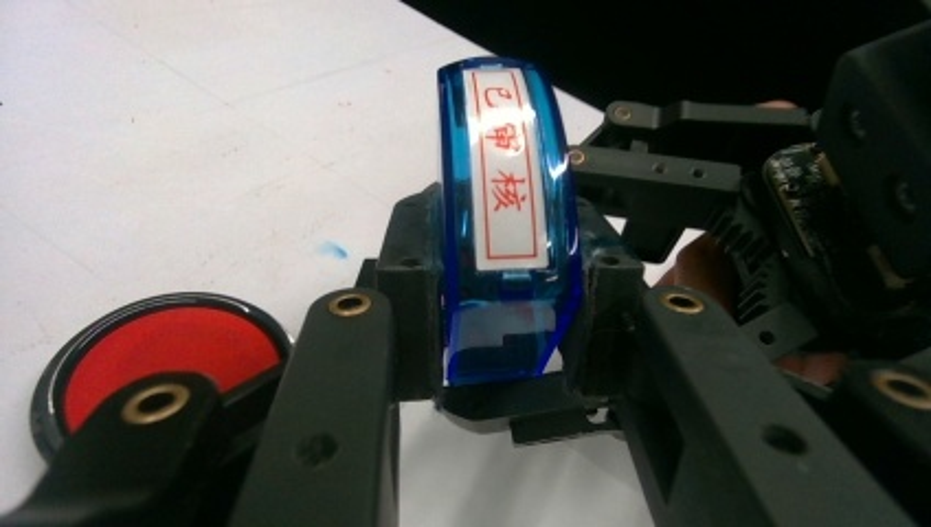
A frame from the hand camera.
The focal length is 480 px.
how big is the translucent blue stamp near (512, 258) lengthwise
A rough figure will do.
3 in.
